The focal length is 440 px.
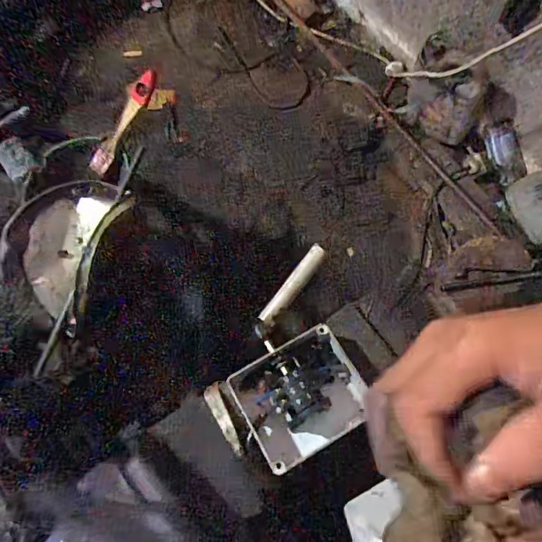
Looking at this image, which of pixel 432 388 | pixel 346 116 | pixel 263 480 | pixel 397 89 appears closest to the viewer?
pixel 432 388

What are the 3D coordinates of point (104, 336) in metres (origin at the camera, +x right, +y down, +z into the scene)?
(-0.176, 0.069, 0.462)

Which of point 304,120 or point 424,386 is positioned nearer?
point 424,386

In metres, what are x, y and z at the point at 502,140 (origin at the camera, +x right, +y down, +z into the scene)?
(0.599, -0.338, 1.135)

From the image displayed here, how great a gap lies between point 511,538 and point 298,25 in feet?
4.75

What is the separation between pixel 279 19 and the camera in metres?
1.32

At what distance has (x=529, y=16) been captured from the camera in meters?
0.87

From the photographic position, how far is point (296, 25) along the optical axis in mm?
1337

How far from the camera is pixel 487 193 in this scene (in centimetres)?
117.6

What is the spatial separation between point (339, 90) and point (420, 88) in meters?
0.27

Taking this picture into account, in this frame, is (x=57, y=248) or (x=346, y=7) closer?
(x=57, y=248)

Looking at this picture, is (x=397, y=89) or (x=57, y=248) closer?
(x=57, y=248)

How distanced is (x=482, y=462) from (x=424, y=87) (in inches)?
43.56

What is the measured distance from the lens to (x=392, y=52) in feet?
4.22

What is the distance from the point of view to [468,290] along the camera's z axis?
100.8 centimetres

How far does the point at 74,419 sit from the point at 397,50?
1287 millimetres

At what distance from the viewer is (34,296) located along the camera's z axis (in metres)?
0.43

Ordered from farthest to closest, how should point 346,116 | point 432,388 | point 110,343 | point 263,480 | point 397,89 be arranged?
point 346,116
point 397,89
point 110,343
point 263,480
point 432,388

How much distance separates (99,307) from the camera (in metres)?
0.46

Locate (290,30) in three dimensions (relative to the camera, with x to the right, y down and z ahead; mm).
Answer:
(57, -725, 1318)

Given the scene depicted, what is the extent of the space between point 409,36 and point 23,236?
120.4cm

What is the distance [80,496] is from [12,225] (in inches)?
10.30

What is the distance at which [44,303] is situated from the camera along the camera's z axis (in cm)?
43.5
